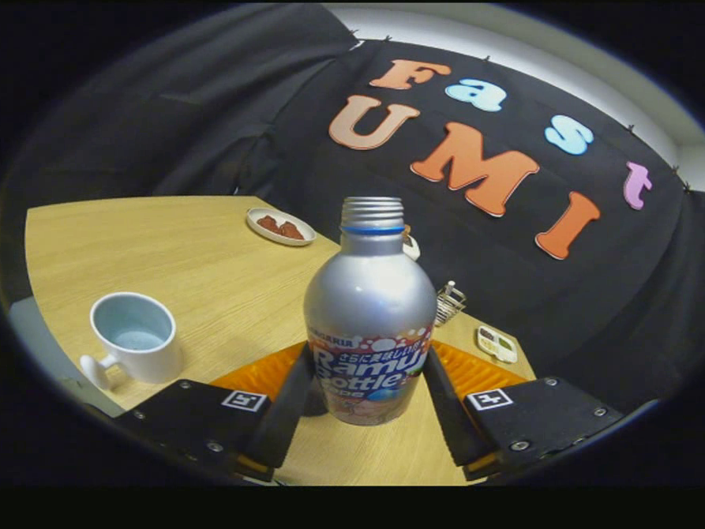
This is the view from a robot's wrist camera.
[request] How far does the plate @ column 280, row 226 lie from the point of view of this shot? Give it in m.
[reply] Somewhere near 0.719 m.
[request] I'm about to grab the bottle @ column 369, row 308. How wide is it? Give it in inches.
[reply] Maybe 2.4 in.
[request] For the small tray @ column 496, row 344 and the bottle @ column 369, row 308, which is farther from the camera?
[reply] It's the small tray.
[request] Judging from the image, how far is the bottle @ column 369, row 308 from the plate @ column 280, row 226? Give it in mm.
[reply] I'd say 673 mm.
